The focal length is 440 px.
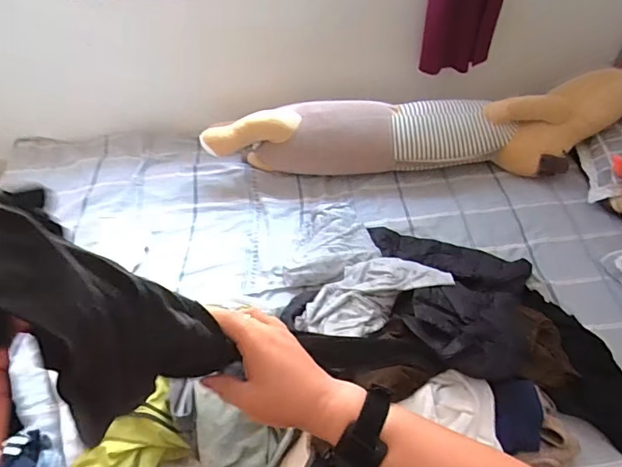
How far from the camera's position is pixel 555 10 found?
1.67 metres

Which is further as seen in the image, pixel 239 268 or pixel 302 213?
pixel 302 213

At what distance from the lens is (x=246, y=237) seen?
117.7 centimetres

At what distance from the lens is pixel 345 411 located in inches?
13.95

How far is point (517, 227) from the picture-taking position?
1.18 m

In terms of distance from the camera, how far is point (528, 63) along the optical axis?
6.084 ft

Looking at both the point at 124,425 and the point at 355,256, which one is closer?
the point at 124,425

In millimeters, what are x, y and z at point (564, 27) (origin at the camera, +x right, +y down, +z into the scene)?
(987, -800, 1661)

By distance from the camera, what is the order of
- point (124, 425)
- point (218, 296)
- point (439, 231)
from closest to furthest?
point (124, 425), point (218, 296), point (439, 231)

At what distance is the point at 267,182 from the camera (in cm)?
130.5

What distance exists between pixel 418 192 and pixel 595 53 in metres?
0.96

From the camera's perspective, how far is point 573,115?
122.2 cm

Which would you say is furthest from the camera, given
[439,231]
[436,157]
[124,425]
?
[436,157]

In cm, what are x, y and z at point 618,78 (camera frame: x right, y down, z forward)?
(83.1, -41.8, 114.4)

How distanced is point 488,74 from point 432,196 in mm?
1112

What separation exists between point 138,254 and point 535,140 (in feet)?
3.74

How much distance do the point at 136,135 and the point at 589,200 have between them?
1.39 metres

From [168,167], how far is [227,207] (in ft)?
0.85

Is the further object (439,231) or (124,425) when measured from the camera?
(439,231)

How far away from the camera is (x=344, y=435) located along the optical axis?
34.6 cm

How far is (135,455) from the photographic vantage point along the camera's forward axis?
2.271ft

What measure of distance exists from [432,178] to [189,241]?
2.372 ft

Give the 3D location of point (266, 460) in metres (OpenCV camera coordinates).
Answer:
(-0.074, 0.377, 0.742)
